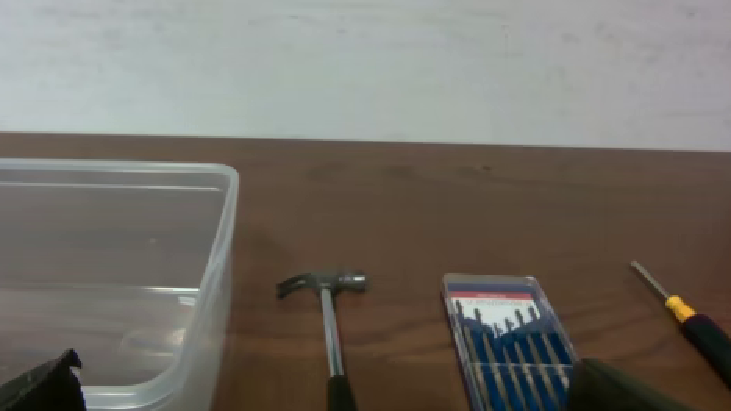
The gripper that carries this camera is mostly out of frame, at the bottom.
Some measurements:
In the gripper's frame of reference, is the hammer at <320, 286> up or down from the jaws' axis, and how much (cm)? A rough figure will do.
Down 13 centimeters.
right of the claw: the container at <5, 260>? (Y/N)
N.
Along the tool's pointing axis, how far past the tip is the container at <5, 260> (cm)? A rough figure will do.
24 centimeters.
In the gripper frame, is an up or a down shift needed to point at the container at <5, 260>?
Down.
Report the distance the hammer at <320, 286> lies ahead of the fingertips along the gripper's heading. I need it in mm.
253 millimeters.
